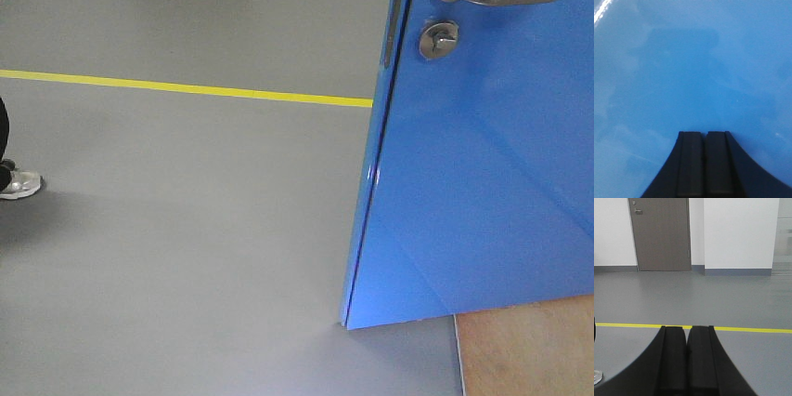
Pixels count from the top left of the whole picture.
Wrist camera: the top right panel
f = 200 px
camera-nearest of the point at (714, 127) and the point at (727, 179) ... point at (727, 179)
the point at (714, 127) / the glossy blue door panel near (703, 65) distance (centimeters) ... 3.5
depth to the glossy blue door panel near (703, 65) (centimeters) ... 11.2
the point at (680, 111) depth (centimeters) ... 11.7
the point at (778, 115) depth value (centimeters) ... 11.2
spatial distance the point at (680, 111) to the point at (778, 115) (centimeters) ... 5.5
